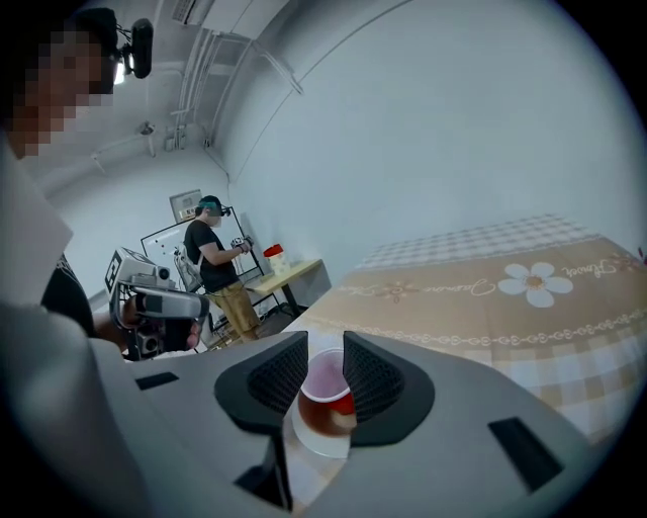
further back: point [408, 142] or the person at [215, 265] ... The person at [215, 265].
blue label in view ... N.
